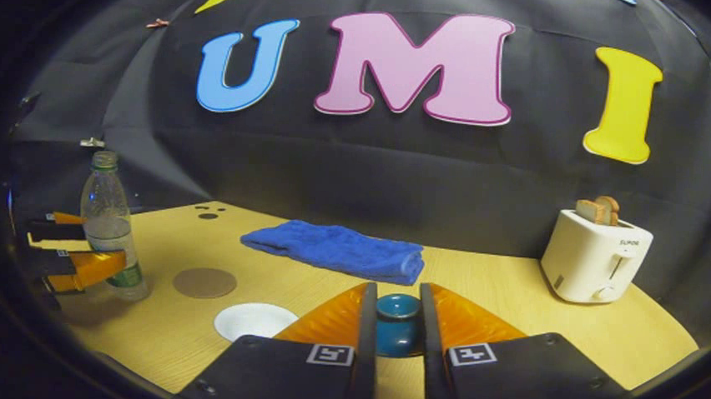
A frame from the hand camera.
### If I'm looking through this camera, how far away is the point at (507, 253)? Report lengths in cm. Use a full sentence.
The estimated depth of the point at (507, 253) from the camera is 51.6 cm.

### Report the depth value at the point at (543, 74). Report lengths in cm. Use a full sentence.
The camera depth at the point at (543, 74) is 37.7 cm.

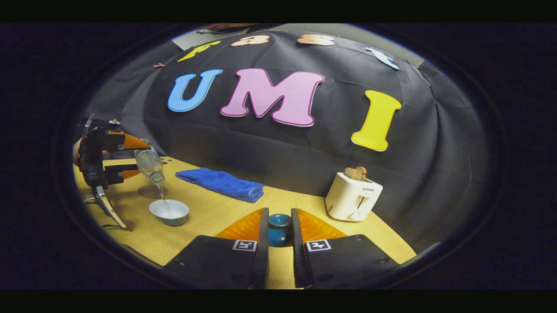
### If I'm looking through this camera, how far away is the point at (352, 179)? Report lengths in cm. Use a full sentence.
The estimated depth of the point at (352, 179) from the camera is 37.9 cm.

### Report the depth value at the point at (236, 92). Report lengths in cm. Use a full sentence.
The camera depth at the point at (236, 92) is 54.2 cm.

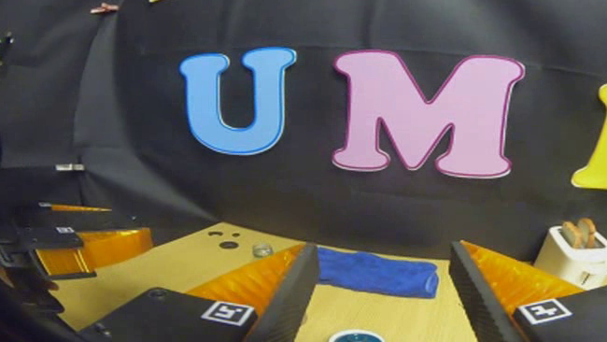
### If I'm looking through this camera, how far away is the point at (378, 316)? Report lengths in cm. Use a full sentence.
The estimated depth of the point at (378, 316) from the camera is 54.9 cm.

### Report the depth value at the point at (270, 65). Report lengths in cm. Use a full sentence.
The camera depth at the point at (270, 65) is 71.8 cm.

